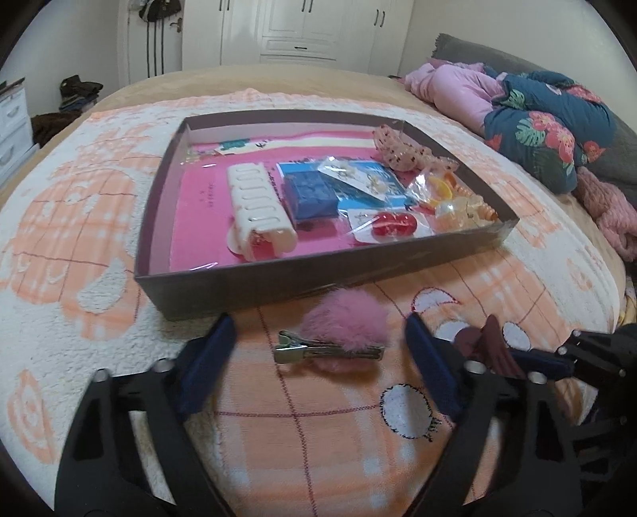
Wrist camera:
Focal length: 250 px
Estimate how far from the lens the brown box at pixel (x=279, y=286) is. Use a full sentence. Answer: Along the camera's viewing axis, the brown box at pixel (x=279, y=286) is 4.6 inches out.
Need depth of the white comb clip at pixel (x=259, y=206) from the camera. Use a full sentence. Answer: The distance from the camera to the white comb clip at pixel (x=259, y=206) is 4.9 inches.
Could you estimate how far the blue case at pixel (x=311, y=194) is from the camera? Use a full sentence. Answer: The range from the camera to the blue case at pixel (x=311, y=194) is 6.4 inches.
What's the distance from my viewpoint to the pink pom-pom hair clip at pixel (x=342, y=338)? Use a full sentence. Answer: The depth at the pink pom-pom hair clip at pixel (x=342, y=338) is 3.6 inches.
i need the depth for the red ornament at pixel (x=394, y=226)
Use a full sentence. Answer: From the lens, the red ornament at pixel (x=394, y=226) is about 6.4 inches away.
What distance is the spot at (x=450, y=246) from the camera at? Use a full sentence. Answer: Relative to the camera, the spot at (x=450, y=246) sits at a depth of 6.0 inches.
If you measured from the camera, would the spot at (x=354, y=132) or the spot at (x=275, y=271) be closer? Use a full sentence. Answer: Weighing the spot at (x=354, y=132) against the spot at (x=275, y=271) for camera distance, the nearer is the spot at (x=275, y=271).
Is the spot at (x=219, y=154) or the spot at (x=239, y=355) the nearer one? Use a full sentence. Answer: Out of the spot at (x=219, y=154) and the spot at (x=239, y=355), closest to the camera is the spot at (x=239, y=355).
